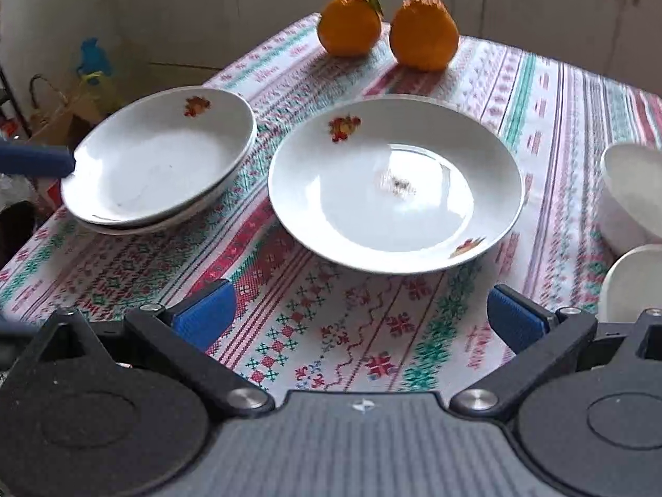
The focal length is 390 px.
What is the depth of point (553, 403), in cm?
5.2
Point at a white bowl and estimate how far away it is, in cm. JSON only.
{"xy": [654, 276], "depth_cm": 19.1}
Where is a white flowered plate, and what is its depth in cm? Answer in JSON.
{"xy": [392, 184], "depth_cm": 30.8}
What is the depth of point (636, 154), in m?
0.263
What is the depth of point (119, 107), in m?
1.131
